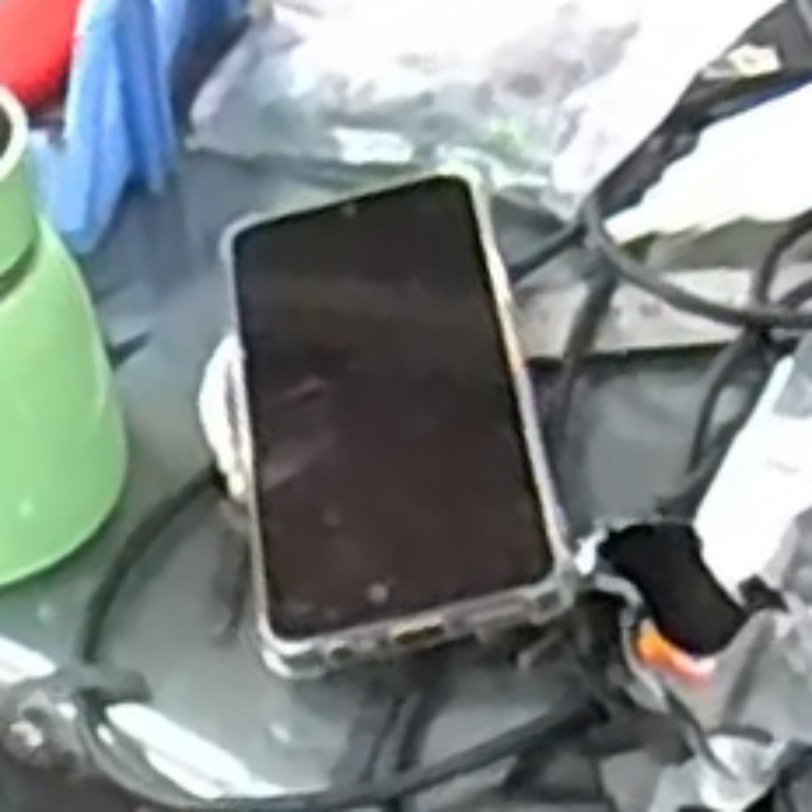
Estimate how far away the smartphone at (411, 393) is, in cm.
58.5
